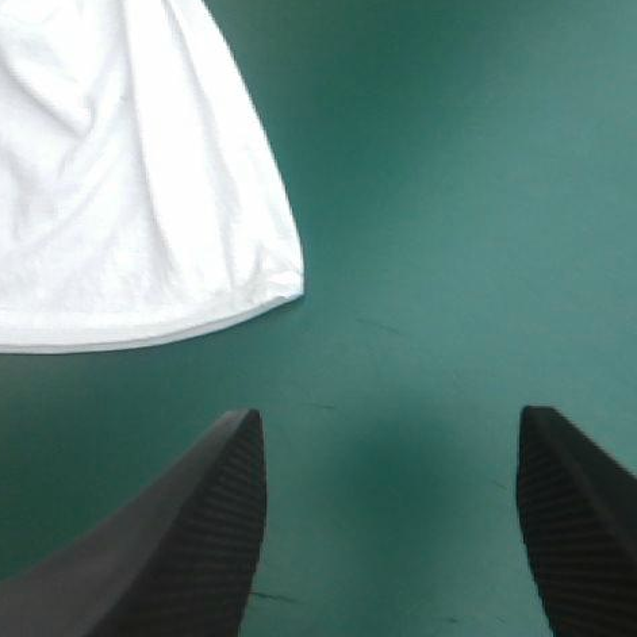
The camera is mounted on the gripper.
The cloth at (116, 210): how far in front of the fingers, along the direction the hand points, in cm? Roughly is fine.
20
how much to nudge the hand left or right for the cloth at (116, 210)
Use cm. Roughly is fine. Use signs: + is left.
12
